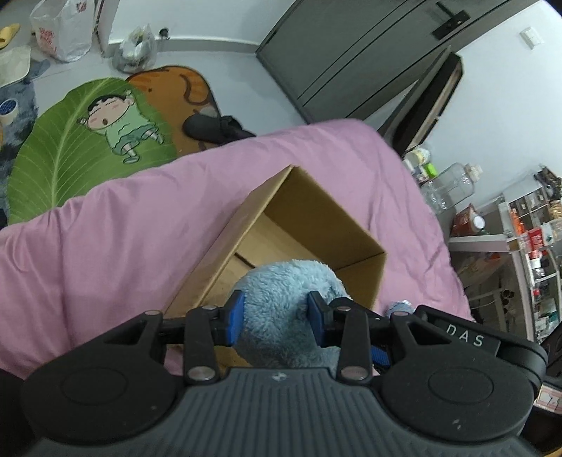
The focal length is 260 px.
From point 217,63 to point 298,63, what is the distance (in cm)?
43.5

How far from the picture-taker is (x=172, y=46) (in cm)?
92.8

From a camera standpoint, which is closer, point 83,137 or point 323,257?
point 323,257

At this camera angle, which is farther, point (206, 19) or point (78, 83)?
point (206, 19)

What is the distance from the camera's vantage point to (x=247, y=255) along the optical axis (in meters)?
0.293

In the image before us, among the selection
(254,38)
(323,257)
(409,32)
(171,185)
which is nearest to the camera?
(171,185)

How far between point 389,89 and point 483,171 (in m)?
0.551

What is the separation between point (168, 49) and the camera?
3.043 ft

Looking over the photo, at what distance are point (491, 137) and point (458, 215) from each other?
1.233ft

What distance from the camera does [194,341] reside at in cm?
7.4

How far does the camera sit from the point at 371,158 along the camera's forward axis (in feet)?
1.743

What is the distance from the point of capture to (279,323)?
13.7 cm

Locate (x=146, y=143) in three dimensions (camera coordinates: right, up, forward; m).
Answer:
(-0.436, 0.300, 0.751)

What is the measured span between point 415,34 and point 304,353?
1.260m

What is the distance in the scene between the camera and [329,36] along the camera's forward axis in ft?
3.348

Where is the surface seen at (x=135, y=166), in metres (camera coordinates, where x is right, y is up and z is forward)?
(-0.445, 0.212, 0.706)

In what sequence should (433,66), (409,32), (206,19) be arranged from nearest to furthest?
1. (433,66)
2. (409,32)
3. (206,19)

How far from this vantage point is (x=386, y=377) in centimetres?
5.6

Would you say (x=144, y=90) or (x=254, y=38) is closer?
(x=144, y=90)

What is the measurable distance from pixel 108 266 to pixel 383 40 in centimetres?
129.0

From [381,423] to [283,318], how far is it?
0.099 m

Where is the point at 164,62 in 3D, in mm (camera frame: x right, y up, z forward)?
(-514, 779, 913)

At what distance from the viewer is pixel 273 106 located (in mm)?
1217
